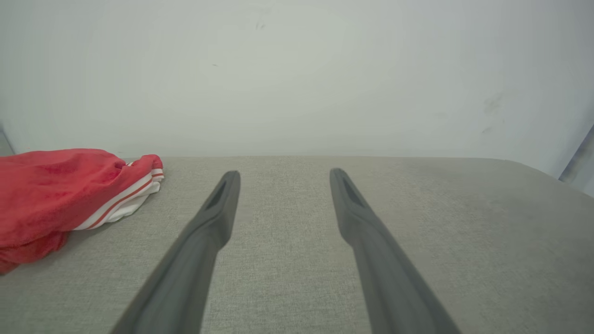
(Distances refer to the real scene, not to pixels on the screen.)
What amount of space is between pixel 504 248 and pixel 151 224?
431mm

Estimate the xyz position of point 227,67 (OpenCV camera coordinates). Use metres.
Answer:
(-0.163, -0.221, 0.538)

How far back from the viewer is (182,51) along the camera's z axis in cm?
50.9

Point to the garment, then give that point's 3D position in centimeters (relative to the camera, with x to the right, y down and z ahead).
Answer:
(55, 195), at (-24.3, 3.5, 21.9)

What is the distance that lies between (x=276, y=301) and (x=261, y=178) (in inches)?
8.06

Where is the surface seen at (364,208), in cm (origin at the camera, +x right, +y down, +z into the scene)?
(2.3, 1.7, 7.9)

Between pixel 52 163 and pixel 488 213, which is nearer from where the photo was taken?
pixel 52 163

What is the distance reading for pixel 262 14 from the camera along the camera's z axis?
0.500 metres

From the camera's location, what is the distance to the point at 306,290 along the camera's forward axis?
0.211 m

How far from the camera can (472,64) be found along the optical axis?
0.628m

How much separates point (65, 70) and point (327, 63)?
60.4 cm

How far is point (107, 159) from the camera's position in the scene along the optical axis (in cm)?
31.0

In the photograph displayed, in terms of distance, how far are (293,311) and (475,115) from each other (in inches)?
31.98

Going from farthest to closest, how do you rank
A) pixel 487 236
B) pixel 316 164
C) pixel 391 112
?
pixel 391 112, pixel 316 164, pixel 487 236

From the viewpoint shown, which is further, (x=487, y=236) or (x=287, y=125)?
(x=287, y=125)

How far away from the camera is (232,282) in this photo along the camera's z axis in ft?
0.697

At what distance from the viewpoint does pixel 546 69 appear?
26.51 inches

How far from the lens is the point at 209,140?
1.996ft
